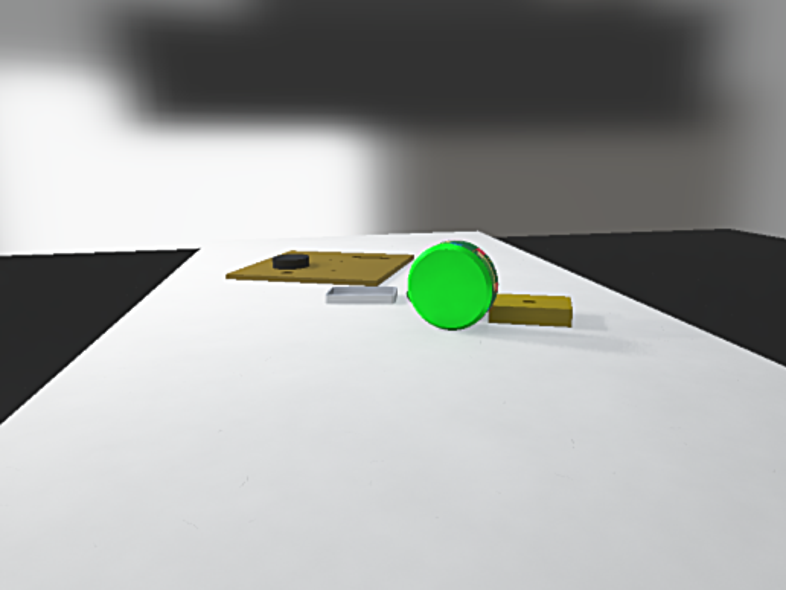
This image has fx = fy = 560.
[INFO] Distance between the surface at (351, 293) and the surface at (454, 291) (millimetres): 194 mm
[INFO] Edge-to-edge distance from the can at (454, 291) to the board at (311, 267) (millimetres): 159 mm
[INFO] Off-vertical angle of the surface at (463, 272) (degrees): 0 deg
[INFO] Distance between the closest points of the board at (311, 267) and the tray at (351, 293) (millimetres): 41 mm
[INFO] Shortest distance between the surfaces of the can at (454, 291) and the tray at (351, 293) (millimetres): 71 mm
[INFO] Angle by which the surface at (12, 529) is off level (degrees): 0 deg
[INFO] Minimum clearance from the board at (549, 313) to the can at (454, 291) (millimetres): 6 mm
